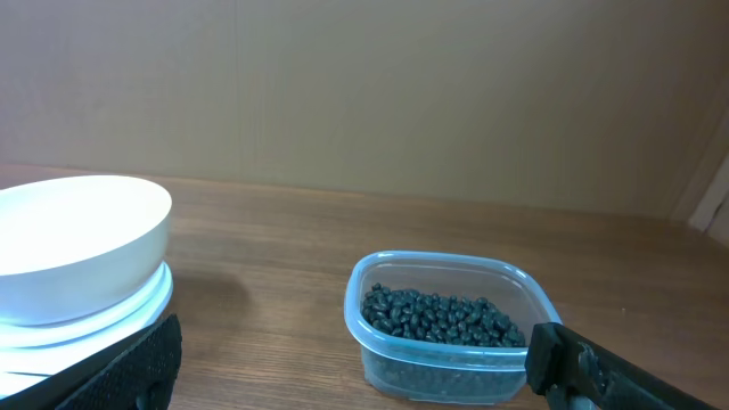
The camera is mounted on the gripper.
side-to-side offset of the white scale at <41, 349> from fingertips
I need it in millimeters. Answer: left by 239
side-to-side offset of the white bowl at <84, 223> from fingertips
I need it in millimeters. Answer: left by 277
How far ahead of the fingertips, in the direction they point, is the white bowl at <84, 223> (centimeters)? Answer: 25.0
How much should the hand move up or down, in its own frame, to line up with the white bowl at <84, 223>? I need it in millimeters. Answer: down by 98
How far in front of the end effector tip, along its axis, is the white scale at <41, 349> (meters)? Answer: 0.130
